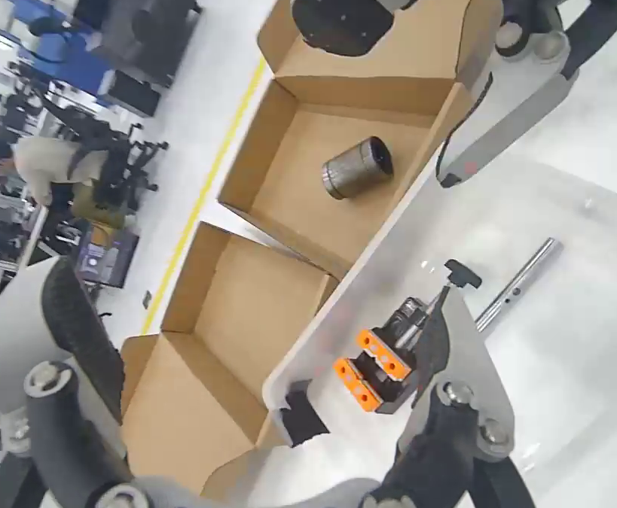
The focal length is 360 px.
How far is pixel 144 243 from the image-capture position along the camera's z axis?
275.7 centimetres

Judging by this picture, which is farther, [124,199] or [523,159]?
[124,199]

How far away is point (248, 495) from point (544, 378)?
37.9 centimetres

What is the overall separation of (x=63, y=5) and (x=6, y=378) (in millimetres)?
3967

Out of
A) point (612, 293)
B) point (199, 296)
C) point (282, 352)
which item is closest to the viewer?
point (612, 293)

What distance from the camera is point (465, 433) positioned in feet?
0.262

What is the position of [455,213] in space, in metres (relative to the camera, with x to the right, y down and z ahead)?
(0.138, -0.038, 0.363)

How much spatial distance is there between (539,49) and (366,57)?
354 mm

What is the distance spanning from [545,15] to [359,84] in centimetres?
35.2

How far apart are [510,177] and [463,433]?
1.120 ft

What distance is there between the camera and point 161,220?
2658 mm

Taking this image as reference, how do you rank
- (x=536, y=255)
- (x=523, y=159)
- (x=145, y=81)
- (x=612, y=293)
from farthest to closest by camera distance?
(x=145, y=81)
(x=523, y=159)
(x=536, y=255)
(x=612, y=293)

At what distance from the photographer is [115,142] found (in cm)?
273.6

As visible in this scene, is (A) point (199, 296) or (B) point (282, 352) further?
(A) point (199, 296)

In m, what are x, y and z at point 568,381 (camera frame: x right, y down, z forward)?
(0.199, 0.097, 0.291)

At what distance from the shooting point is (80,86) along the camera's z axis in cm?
364.3

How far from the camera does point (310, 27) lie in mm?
198

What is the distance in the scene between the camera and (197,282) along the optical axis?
630 millimetres

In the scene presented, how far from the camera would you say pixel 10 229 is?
8.404 ft

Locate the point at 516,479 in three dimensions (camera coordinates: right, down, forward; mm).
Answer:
(46, 50, 81)

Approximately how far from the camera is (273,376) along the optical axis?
359 mm

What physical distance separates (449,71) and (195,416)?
498 mm

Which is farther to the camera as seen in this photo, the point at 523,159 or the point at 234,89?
the point at 234,89
